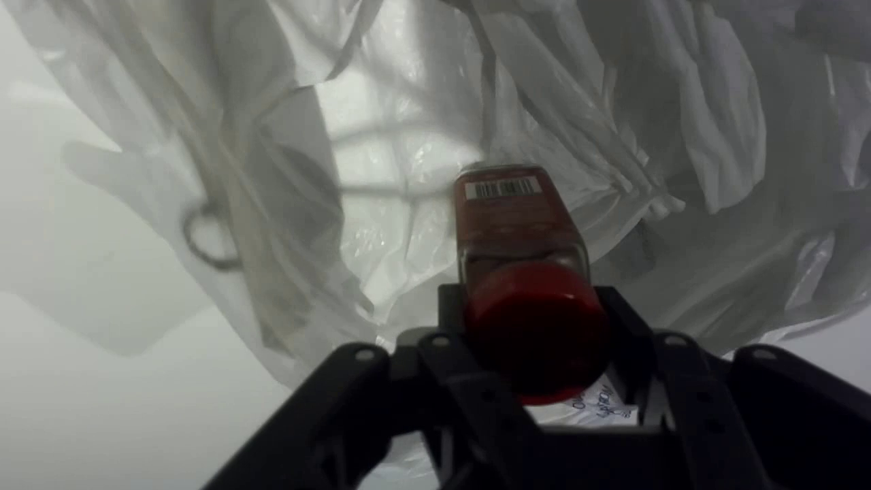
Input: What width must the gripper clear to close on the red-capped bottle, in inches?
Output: 1.6
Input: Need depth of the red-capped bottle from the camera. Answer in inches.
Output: 5.4
